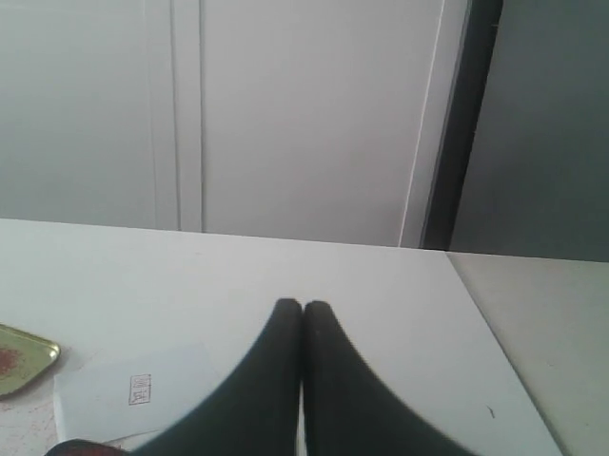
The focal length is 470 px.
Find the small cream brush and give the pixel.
No small cream brush visible
At what distance from the camera does the white paper appear? A rough figure will do.
48 cm
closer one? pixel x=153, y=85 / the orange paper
Not in frame
